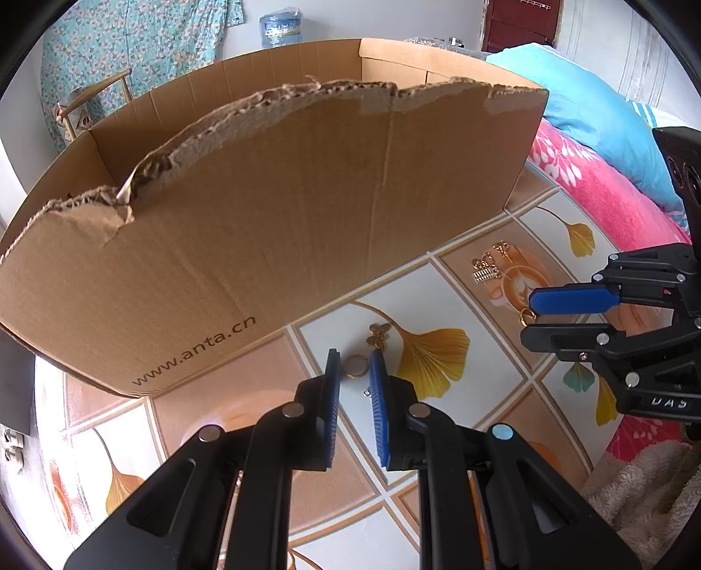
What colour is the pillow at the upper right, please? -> Bright light blue
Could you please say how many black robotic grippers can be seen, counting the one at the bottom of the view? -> There are two black robotic grippers in view.
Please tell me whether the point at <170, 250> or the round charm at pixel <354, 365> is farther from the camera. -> The round charm at pixel <354, 365>
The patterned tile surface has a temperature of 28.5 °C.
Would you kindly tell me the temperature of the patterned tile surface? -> The patterned tile surface is at 28.5 °C.
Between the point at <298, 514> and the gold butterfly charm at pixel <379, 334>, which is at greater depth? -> The gold butterfly charm at pixel <379, 334>
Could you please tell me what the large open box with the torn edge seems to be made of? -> It seems to be made of corrugated cardboard.
